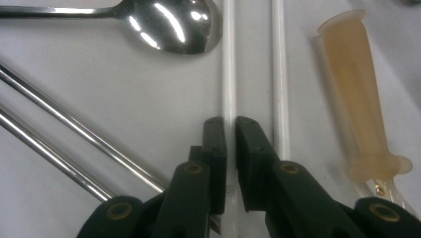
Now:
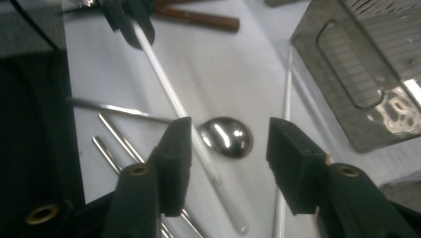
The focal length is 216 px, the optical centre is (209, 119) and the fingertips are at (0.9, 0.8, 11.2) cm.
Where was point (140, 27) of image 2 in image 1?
out of view
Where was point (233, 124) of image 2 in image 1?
[189, 2]
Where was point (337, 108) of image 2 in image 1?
out of view
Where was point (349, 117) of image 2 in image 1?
out of view
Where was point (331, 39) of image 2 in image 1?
out of view
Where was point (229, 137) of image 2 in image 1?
[184, 24]
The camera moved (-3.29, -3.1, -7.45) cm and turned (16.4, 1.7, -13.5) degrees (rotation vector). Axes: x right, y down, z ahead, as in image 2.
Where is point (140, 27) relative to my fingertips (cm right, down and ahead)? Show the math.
Match in image 1: out of view, so can't triangulate
Depth ~ 15.4 cm
Right of the camera ~ -5.0 cm
Down from the camera ~ -6.7 cm
From the fingertips = (right, down, depth) - fingertips = (-5.0, -6.7, 15.4) - (0.9, 0.8, 11.2) = (-5.9, -7.5, 4.2) cm
Between the fingers? no
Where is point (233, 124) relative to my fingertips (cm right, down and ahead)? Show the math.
Match in image 1: (189, 2)
Lens distortion: small
Without the rotation = (189, 2) rotated by (-16.4, -1.7, 13.5) degrees = (203, 70)
Disparity in y = 70 - 124 = -54 px
Pixels from centre = 70 - 119 = -49 px
Depth = (focal length * move down - pixels from centre * move ahead) / disparity = (216 * (-3.1) - (-49) * (-7.45)) / (-54) = (-669.6 - 365.05) / (-54) = -1034.65 / (-54) = 19.2 cm
Right of the camera = (x - centre x) * depth / focal length = (233 - 209) * 19.2 / 216 = 2.1 cm
Down from the camera = (y - centre y) * depth / focal length = (124 - 119) * 19.2 / 216 = 0.4 cm
From the fingertips = (right, down, depth) - fingertips = (2.1, 0.4, 19.2) - (0.9, 0.8, 11.2) = (1.2, -0.4, 8.0) cm
Between the fingers? no
